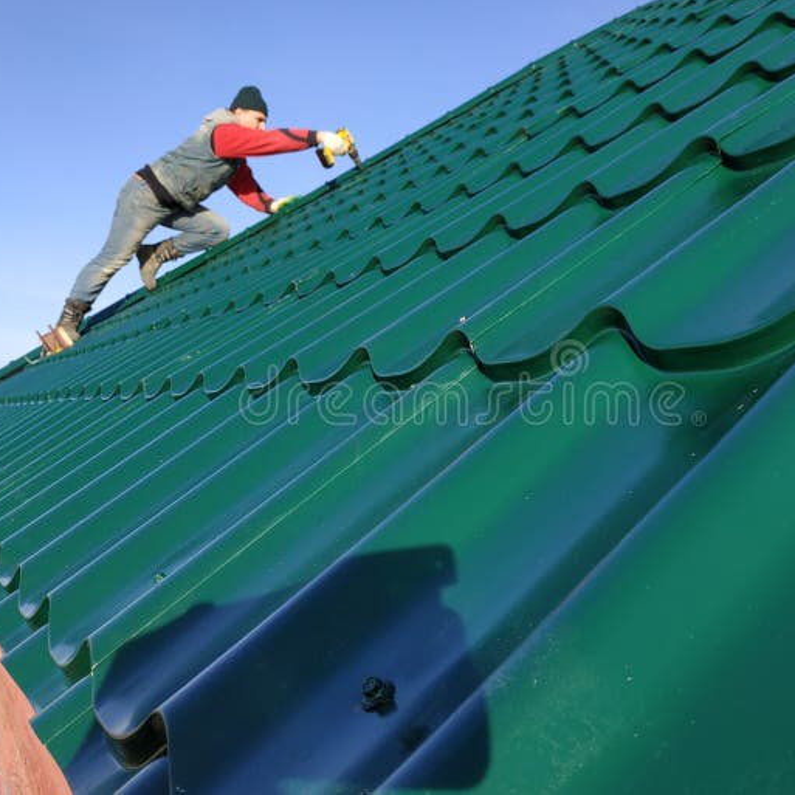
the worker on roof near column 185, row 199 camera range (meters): 4.90
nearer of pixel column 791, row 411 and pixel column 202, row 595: pixel column 791, row 411
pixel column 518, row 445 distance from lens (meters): 1.60
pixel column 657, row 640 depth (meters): 1.36
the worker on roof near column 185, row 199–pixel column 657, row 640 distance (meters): 4.10
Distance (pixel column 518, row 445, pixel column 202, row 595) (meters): 0.59
